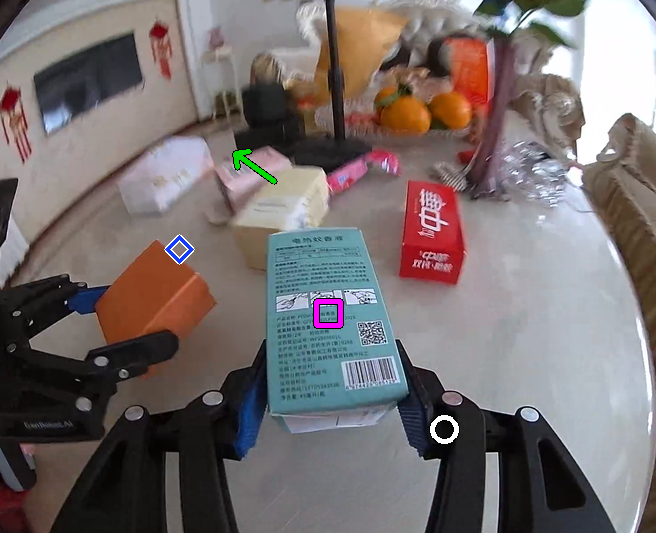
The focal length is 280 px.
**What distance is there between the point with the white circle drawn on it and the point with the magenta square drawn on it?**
53 millimetres

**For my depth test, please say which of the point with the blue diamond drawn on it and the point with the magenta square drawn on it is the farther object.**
The point with the blue diamond drawn on it

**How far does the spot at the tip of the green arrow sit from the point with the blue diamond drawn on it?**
258 millimetres

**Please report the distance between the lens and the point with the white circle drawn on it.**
62 millimetres

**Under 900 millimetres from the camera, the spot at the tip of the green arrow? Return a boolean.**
True

